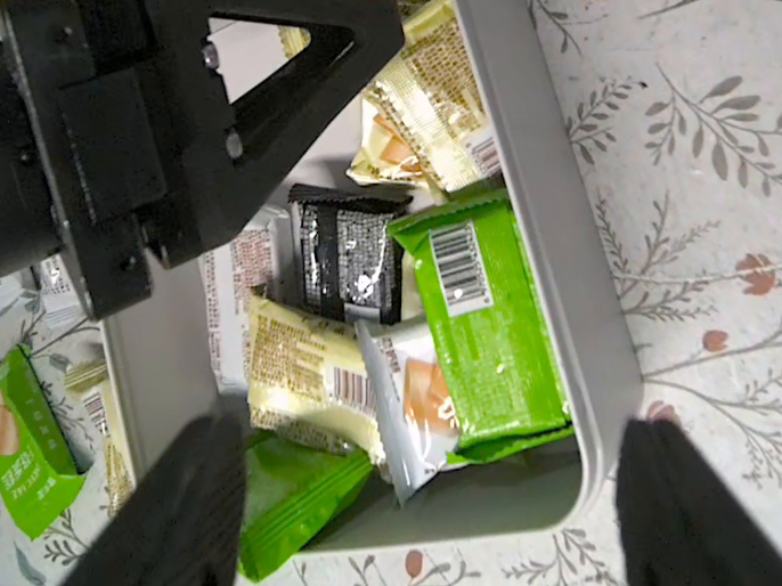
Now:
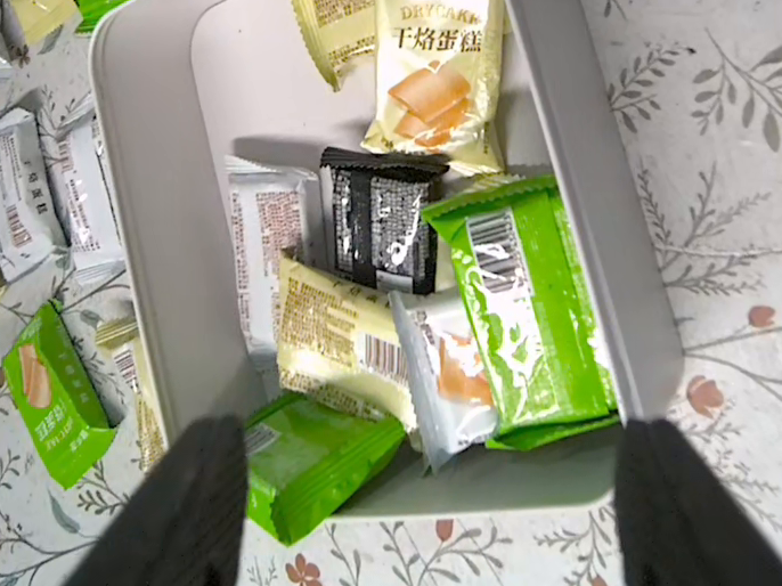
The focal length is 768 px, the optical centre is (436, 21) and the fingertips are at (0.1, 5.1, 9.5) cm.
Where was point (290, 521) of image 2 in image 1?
[258, 558]
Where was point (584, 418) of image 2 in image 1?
[542, 430]
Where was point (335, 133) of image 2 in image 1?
[304, 170]
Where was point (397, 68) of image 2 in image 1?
[365, 104]
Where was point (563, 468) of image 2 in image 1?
[529, 489]
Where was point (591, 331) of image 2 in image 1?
[548, 346]
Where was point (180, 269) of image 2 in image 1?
[151, 308]
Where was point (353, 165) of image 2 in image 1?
[320, 200]
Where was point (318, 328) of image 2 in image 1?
[288, 364]
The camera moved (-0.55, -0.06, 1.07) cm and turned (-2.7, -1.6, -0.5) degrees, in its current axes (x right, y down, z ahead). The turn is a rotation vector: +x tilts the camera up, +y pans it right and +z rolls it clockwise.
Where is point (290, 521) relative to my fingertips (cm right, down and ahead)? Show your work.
Same point in image 1: (258, 558)
Lens distortion: small, but non-square pixels can throw off triangulation
Depth by eye ≈ 24.5 cm
Right of the camera ≈ -4.6 cm
Down from the camera ≈ 14.9 cm
From the fingertips = (right, down, depth) − fingertips = (-4.6, 14.9, 24.5) − (0.1, 5.1, 9.5) = (-4.7, 9.8, 15.0) cm
Between the fingers? no
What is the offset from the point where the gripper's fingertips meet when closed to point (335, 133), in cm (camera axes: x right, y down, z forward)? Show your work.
Same point in image 1: (304, 170)
Lens distortion: small
With the camera's turn undone = (304, 170) rotated by (2.7, 1.6, 0.5) degrees = (326, 131)
Disparity in x = 326 − 335 = -9 px, too small to triangulate
Depth by eye ≈ 32.1 cm
Right of the camera ≈ -4.2 cm
Down from the camera ≈ 4.4 cm
From the fingertips = (right, down, depth) − fingertips = (-4.2, 4.4, 32.1) − (0.1, 5.1, 9.5) = (-4.3, -0.7, 22.6) cm
Between the fingers? no
